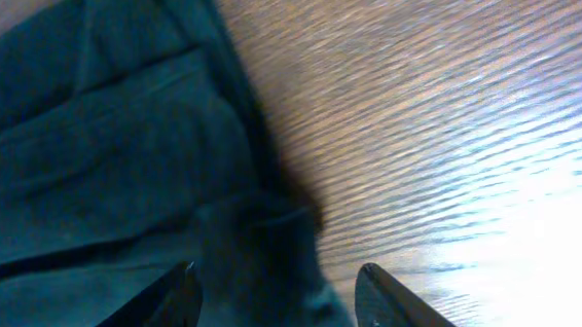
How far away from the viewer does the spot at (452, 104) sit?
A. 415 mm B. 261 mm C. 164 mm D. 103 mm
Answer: D.
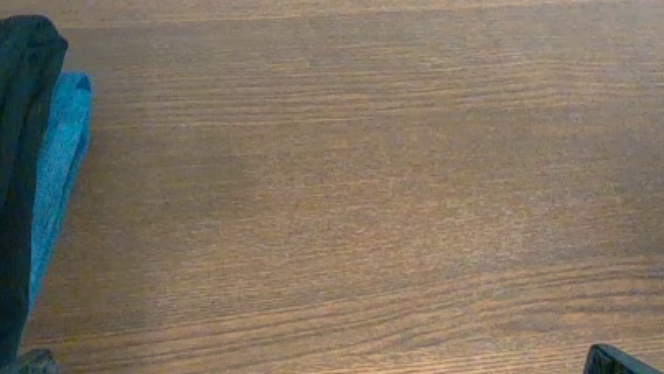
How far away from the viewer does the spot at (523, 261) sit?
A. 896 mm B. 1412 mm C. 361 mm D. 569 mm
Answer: C.
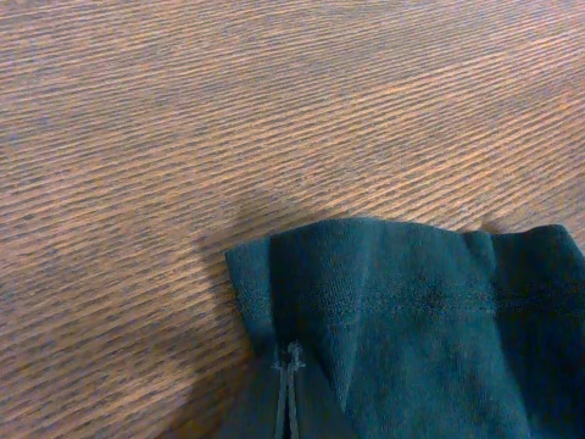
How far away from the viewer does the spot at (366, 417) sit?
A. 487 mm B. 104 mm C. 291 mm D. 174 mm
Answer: B.
